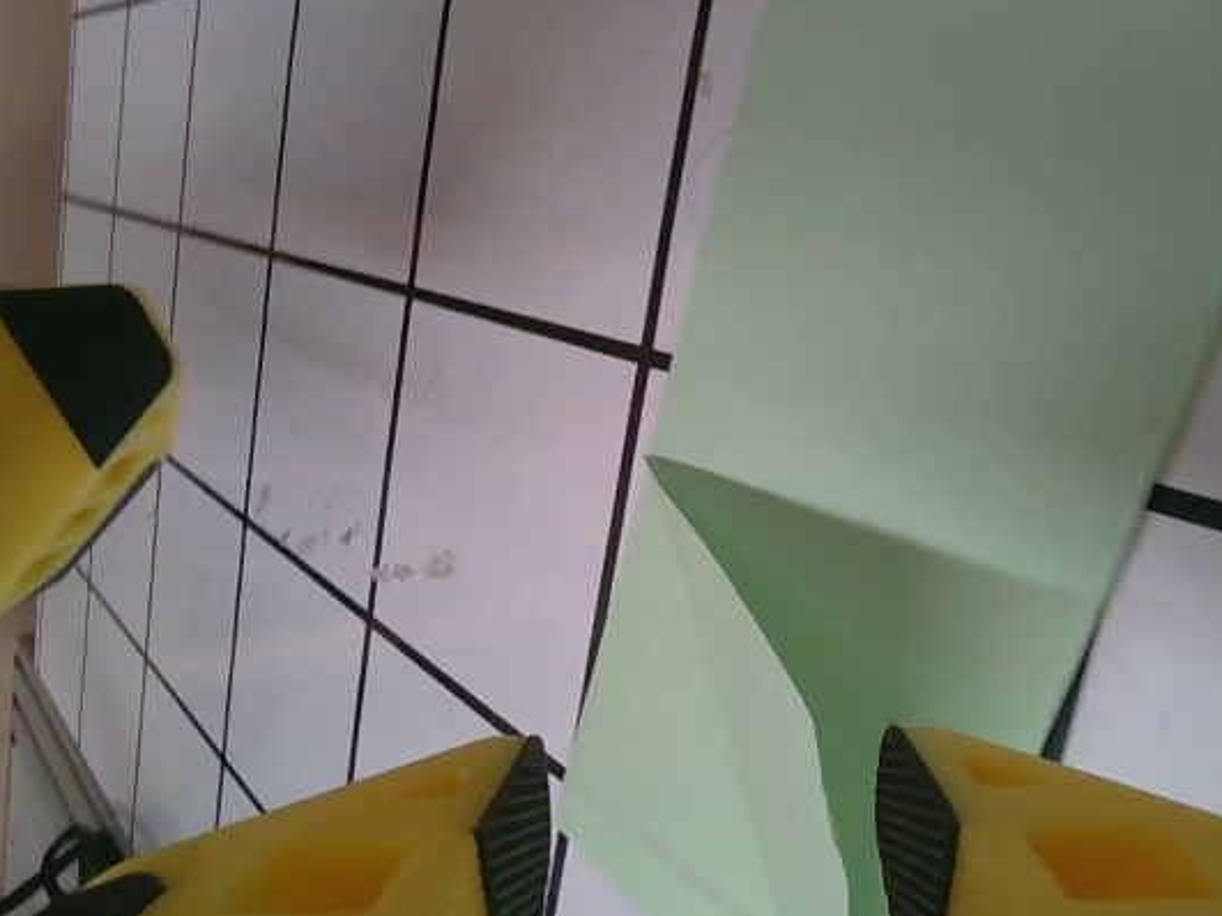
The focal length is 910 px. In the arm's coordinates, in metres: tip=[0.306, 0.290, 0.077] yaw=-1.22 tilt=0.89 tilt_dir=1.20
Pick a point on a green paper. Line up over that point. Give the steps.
Green paper: pixel (995, 205)
Going straight down, the gripper lands at: (1001, 684)
Offset right in the image ≈ 0.005 m
Offset up in the image ≈ 0.074 m
Image right, in the arm's axes = (cos(yaw), sin(yaw)) = (cos(-1.22), sin(-1.22)) = (0.344, -0.939)
Image up, in the arm's axes = (-sin(yaw), cos(yaw)) = (0.939, 0.344)
Move = offset right * image right + offset up * image up = 0.005 * (0.344, -0.939) + 0.074 * (0.939, 0.344) = (0.071, 0.021) m
Target = tip + move = (0.306, 0.290) + (0.071, 0.021) = (0.377, 0.311) m
Length of the move = sqrt(0.071^2 + 0.021^2) = 0.074 m
Already lined up (within 0.02 m)? 0.074 >= 0.02, so no
